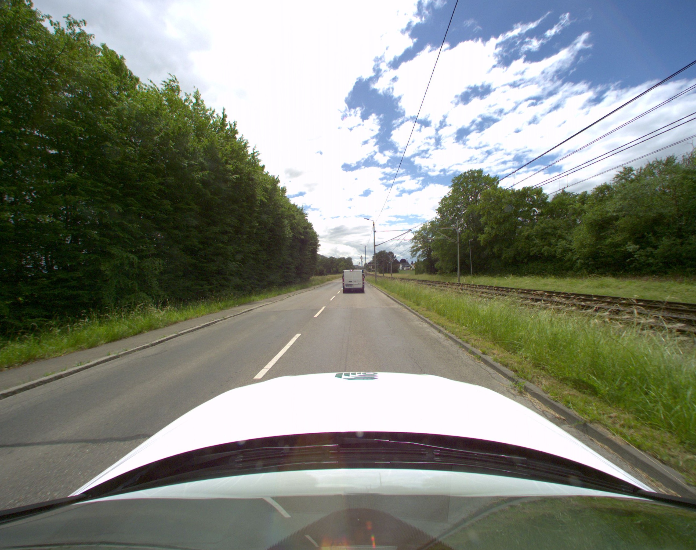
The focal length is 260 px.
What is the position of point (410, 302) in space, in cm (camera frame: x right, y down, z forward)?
(270, 136, 1221)

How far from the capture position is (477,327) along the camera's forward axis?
619 cm

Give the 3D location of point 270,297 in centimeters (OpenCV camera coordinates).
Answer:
(-629, 181, 1990)

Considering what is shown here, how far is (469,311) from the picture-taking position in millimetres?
6819

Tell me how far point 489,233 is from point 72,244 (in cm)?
3929

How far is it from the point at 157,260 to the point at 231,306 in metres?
4.34

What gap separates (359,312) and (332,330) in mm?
3385

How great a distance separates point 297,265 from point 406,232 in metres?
16.9

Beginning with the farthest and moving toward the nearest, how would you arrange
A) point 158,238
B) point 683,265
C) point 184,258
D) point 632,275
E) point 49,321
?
point 632,275 > point 683,265 > point 184,258 > point 158,238 > point 49,321

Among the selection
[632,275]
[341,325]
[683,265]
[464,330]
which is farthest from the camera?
[632,275]

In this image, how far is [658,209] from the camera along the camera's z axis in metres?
18.4

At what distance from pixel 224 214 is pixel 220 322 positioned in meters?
10.9

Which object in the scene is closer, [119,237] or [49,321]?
[49,321]

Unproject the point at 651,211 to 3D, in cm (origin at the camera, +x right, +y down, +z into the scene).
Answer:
(2145, -440, 1872)

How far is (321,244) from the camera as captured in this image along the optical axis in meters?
55.0

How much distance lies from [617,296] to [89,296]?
1524cm

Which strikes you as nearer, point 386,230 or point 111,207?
point 111,207

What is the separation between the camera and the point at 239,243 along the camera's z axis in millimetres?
21138

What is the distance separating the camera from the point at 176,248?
13.3m

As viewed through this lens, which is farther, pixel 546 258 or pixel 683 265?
pixel 546 258

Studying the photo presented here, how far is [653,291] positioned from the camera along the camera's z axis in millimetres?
12844

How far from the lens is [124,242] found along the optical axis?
11430mm

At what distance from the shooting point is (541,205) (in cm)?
3156
